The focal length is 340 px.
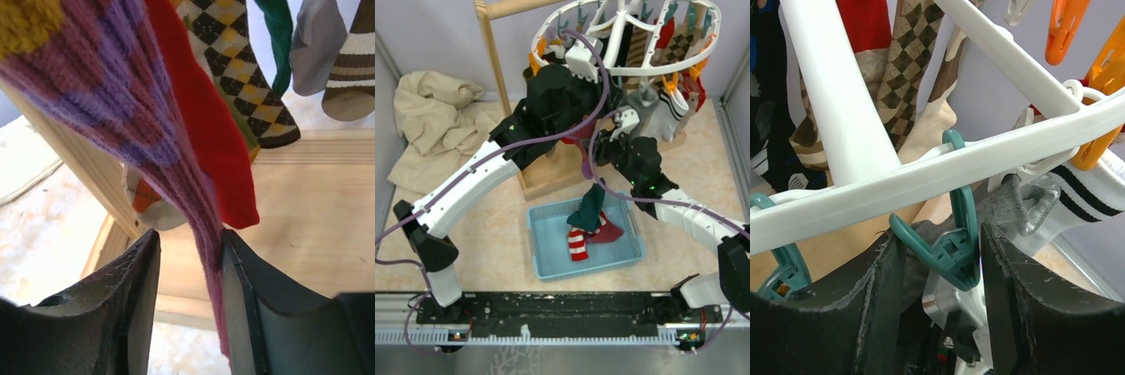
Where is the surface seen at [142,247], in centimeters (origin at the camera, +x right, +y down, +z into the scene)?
(-1.6, 2.1, 11.6)

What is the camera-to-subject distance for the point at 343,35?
33.5cm

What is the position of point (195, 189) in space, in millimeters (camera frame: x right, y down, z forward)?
(3, 1, 119)

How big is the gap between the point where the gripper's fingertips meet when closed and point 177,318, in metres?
0.247

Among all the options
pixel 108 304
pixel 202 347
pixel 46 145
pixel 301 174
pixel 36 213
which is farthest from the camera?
pixel 46 145

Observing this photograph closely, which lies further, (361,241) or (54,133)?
(361,241)

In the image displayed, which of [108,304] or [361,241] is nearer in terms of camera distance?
[108,304]

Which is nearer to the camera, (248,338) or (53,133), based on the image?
(248,338)

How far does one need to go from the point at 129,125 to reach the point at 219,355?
1.020ft

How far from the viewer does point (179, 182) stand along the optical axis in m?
0.113

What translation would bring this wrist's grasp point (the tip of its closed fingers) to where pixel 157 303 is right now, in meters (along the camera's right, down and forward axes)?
(-0.031, 0.097, 0.196)

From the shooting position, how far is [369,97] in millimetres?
381

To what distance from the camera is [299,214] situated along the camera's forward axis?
39.8cm

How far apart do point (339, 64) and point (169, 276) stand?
303 mm

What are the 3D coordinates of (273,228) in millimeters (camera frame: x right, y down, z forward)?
(102, 49, 397)

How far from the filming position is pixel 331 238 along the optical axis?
14.52 inches

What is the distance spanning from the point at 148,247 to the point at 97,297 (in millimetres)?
44

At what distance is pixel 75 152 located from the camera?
304 millimetres

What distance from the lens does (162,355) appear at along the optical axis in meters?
0.353

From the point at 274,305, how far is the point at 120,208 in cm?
34.0

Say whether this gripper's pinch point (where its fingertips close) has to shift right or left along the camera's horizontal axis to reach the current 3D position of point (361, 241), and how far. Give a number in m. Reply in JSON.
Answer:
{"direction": "right", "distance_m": 0.188}

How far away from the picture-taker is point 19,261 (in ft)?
1.584

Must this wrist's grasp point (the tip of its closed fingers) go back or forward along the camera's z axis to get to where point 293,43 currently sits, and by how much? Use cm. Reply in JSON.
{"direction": "forward", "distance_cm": 15.5}

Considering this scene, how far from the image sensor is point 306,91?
1.202 ft

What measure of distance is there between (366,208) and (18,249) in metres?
0.471

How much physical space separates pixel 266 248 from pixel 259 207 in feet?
0.190

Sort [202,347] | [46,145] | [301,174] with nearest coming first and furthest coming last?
1. [202,347]
2. [301,174]
3. [46,145]
